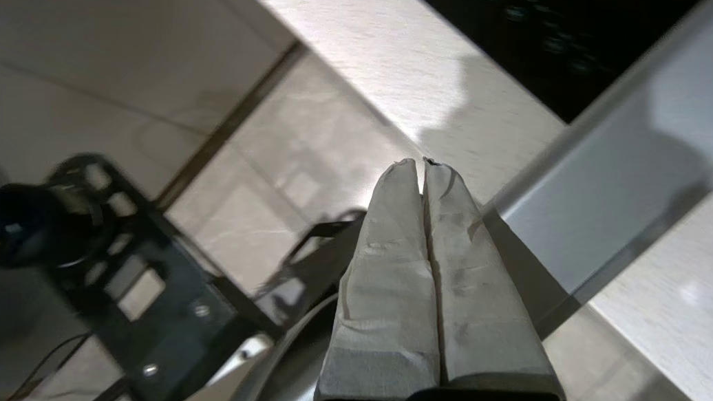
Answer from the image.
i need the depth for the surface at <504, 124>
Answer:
Roughly 37.7 cm
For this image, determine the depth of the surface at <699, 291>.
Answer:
Roughly 33.1 cm
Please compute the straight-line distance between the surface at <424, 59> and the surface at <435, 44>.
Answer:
Roughly 1.7 cm
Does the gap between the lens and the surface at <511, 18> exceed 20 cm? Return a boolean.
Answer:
True
